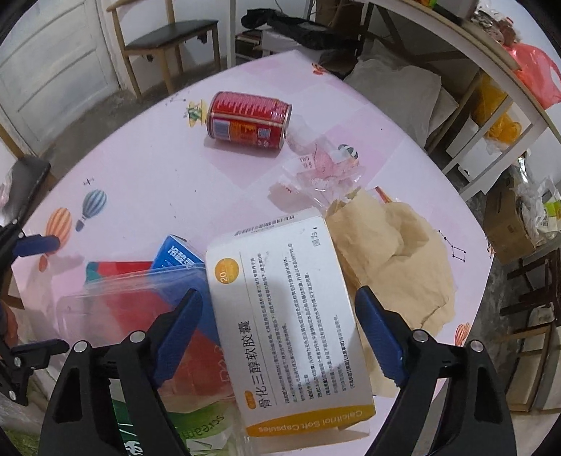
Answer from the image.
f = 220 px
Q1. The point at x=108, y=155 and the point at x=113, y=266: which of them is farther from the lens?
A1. point at x=108, y=155

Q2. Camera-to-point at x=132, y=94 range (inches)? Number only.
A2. 40.2

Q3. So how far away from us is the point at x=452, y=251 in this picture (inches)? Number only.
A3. 9.9

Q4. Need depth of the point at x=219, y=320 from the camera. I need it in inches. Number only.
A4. 4.3

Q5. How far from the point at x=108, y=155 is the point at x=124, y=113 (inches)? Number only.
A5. 44.4

